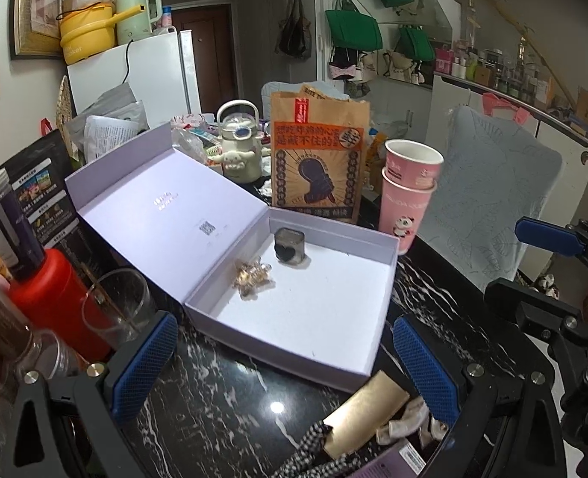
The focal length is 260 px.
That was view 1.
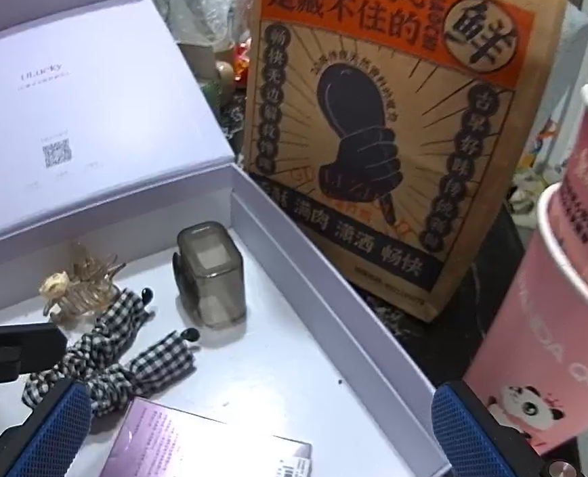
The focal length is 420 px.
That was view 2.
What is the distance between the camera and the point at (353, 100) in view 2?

20.8 centimetres

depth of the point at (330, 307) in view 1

34.4 centimetres

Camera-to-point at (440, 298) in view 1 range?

34.9 centimetres

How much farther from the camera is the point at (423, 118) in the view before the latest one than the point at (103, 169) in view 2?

162.0 centimetres

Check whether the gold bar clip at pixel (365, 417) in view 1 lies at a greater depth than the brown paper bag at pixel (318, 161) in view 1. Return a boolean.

false

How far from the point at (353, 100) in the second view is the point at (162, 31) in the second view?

20.0 centimetres

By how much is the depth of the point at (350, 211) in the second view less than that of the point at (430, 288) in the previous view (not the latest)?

12.3 centimetres

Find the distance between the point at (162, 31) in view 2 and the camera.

30.8 centimetres

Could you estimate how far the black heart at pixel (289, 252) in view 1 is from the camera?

39.6 centimetres

